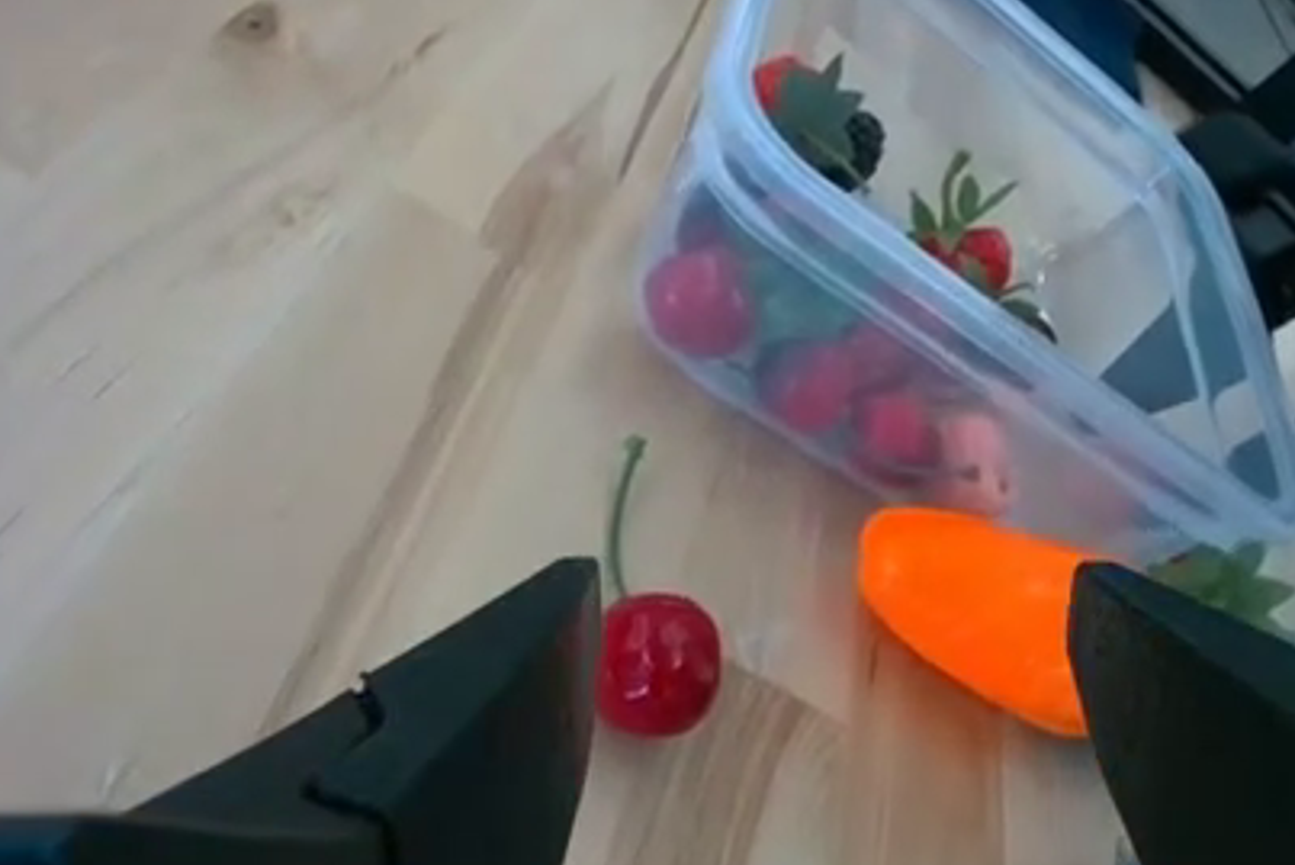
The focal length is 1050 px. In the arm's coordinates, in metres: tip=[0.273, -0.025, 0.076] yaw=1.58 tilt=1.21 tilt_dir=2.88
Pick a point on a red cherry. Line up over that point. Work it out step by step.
Red cherry: at (660, 664)
Where the gripper would land: (548, 813)
Error right in the image ≈ 0.007 m
Error up in the image ≈ 0.019 m
Image right, in the arm's axes = (cos(yaw), sin(yaw)) = (cos(1.58), sin(1.58)) = (-0.009, 1.000)
Image up, in the arm's axes = (-sin(yaw), cos(yaw)) = (-1.000, -0.009)
Move = error right × image right + error up × image up = 0.007 × (-0.009, 1.000) + 0.019 × (-1.000, -0.009) = (-0.019, 0.007) m
Goal = tip + move = (0.273, -0.025) + (-0.019, 0.007) = (0.254, -0.018) m
Length of the move = √((-0.019)² + 0.007²) = 0.02025 m
Lined up to begin with (within 0.02 m)? 0.02025 ≥ 0.02, so no
